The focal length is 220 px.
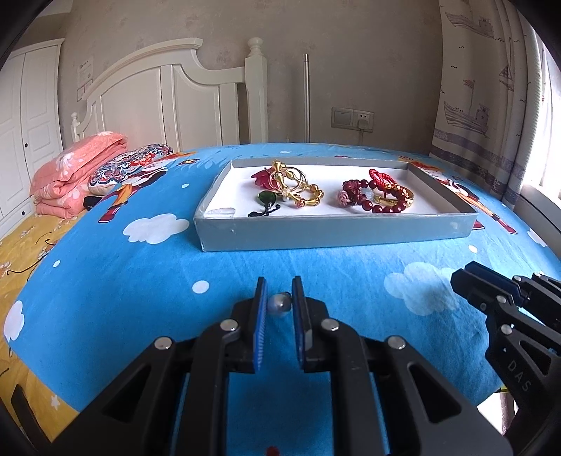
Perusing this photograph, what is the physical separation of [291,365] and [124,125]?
1371 mm

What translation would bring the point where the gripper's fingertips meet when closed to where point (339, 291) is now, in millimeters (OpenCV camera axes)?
(41, 7, 11)

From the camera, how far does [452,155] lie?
1.553 ft

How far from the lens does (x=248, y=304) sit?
0.303ft

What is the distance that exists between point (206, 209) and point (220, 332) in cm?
14.2

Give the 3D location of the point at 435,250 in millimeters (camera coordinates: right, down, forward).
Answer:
(151, 19, 171)

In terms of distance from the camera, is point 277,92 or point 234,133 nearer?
point 277,92

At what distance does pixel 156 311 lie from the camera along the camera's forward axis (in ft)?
0.410

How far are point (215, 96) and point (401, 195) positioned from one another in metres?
0.871

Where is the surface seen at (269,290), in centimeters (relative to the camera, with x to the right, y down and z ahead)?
(-0.7, 4.1, 14.4)

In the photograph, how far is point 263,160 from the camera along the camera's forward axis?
0.306 m

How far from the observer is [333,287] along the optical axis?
0.476 ft

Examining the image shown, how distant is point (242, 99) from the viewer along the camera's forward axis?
2.538 ft

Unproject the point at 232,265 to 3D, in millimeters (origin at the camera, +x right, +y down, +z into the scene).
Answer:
(-37, 27, 166)

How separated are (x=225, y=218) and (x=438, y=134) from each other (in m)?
0.737

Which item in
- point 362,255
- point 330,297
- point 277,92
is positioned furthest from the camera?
point 277,92

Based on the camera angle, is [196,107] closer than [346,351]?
No

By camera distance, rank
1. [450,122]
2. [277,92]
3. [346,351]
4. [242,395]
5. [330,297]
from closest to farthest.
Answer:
[346,351], [242,395], [330,297], [450,122], [277,92]

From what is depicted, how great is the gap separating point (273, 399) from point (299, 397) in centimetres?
1.3

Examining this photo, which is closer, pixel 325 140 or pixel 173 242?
pixel 173 242

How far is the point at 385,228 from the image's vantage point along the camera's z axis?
0.560 ft

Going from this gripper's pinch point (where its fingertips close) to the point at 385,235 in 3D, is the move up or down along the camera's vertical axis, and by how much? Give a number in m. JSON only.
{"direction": "up", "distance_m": 0.031}

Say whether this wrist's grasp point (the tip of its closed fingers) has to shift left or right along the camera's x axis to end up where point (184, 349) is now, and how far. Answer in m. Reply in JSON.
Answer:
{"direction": "left", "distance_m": 0.035}

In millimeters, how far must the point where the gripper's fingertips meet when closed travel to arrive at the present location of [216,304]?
44

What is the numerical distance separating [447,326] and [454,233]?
0.123 m

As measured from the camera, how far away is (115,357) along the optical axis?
0.089 m

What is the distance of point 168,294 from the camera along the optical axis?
139 mm
